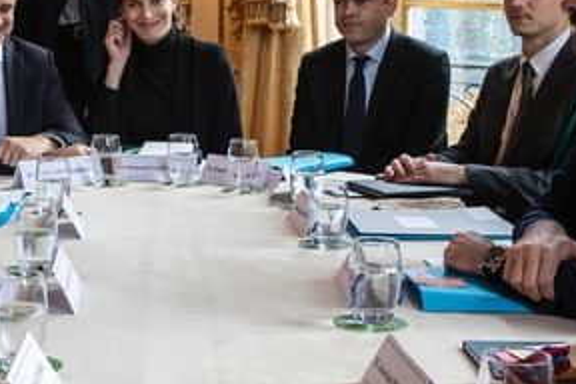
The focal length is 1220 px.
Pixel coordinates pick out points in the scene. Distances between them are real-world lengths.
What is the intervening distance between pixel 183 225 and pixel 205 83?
1.70m

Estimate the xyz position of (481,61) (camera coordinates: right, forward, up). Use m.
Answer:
(0.90, 5.87, 0.62)

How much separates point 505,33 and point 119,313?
13.7 ft

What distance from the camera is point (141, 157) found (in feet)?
11.3

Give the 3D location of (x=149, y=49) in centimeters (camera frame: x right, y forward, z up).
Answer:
(-51, 442, 52)

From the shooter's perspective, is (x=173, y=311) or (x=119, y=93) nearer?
(x=173, y=311)

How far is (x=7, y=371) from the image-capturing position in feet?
4.81

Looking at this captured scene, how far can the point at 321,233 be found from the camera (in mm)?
2511

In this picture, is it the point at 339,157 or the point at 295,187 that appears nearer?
the point at 295,187

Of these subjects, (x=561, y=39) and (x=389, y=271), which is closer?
(x=389, y=271)

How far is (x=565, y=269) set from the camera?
200 cm

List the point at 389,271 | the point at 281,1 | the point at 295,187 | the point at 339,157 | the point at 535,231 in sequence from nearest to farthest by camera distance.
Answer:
the point at 389,271
the point at 535,231
the point at 295,187
the point at 339,157
the point at 281,1

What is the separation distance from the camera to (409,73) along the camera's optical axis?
14.2 feet

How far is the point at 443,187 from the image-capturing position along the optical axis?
11.0 ft

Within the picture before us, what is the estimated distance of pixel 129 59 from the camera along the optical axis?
174 inches

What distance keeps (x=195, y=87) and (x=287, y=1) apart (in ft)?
4.86

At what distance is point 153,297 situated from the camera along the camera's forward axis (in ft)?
6.72

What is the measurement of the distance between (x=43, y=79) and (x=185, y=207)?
135cm

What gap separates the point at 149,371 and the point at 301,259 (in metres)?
0.81

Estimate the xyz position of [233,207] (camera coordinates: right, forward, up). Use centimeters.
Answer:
(-14, 302, -4)

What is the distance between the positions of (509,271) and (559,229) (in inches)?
14.7

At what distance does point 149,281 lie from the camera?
2.17m

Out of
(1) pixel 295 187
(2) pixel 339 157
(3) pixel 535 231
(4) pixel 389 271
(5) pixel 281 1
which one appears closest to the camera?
(4) pixel 389 271
